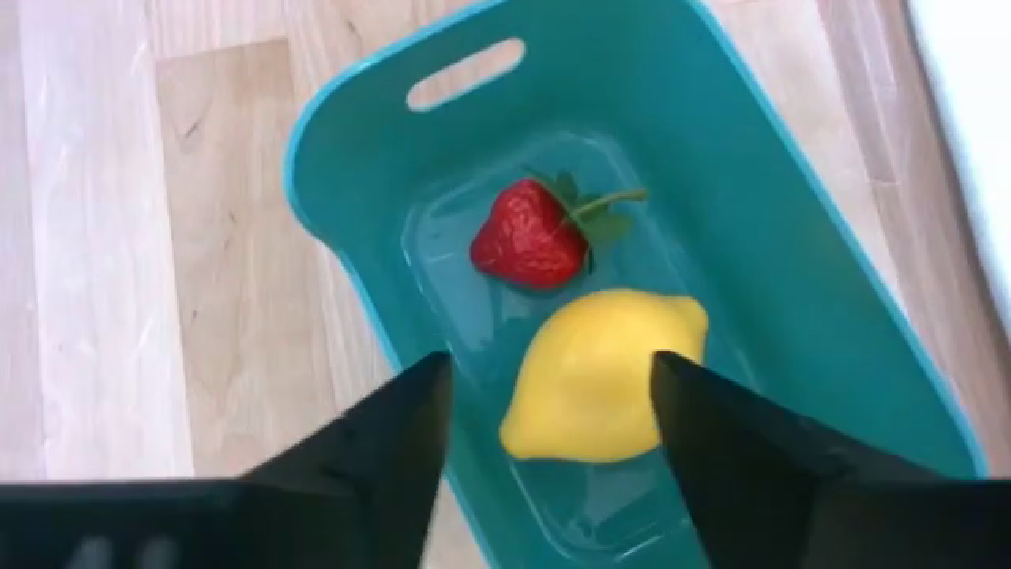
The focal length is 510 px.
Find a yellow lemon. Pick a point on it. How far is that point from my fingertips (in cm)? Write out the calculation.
Where the fingertips would meet: pixel (557, 379), depth ~ 11.0 cm
Yellow lemon: pixel (580, 410), depth ~ 11.1 cm
Forward = object depth - fingertip depth = 11.1 - 11.0 = 0.1 cm
Right of the fingertips ~ 0.5 cm
Down from the fingertips ~ 0.7 cm
Distance = sqrt(forward**2 + right**2 + down**2) = sqrt(0.1**2 + 0.5**2 + 0.7**2) = 0.9 cm
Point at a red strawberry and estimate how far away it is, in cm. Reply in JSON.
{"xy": [531, 250], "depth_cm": 13.6}
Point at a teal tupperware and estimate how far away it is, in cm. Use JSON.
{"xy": [629, 105], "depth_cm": 14.7}
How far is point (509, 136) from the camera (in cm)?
16.1
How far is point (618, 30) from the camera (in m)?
0.128
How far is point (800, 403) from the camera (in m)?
0.140
